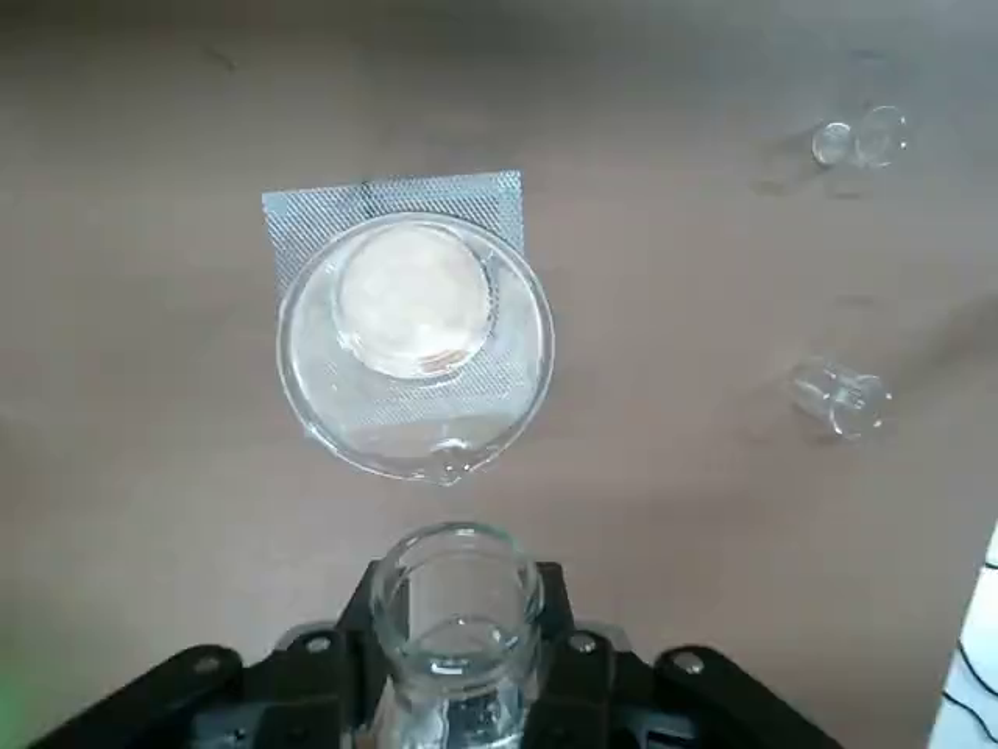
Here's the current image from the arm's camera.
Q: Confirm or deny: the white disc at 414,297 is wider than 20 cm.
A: no
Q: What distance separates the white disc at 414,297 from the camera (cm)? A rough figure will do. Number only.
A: 31
